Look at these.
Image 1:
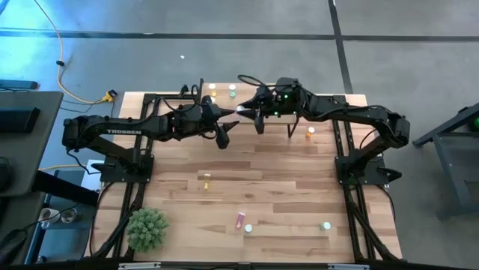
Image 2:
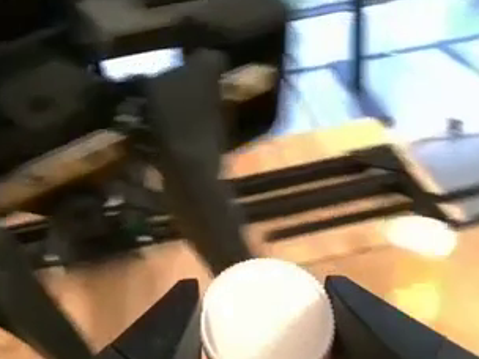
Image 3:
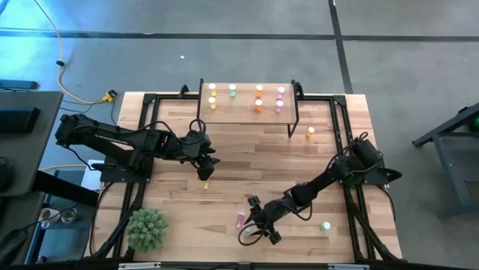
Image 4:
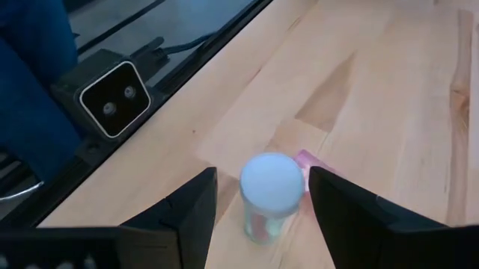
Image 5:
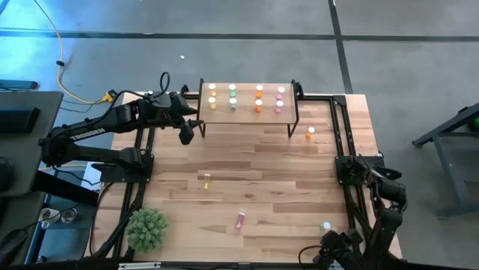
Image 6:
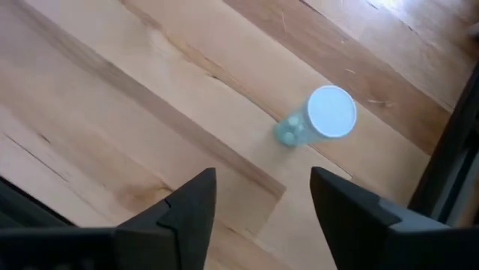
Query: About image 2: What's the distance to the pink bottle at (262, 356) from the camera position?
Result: 0.09 m.
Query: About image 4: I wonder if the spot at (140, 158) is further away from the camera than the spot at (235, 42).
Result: No.
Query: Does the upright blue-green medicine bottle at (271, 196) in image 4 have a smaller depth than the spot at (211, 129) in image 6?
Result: Yes.
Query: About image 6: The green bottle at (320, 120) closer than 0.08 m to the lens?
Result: No.
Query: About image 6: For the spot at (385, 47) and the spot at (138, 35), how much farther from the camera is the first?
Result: 0.04 m.
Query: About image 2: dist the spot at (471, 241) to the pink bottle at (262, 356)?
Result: 0.29 m.
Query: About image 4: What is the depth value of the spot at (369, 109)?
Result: 0.20 m.
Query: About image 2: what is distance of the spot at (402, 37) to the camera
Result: 3.20 m.
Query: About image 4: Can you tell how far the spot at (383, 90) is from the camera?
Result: 0.21 m.
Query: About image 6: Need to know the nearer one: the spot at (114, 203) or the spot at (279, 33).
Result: The spot at (114, 203).
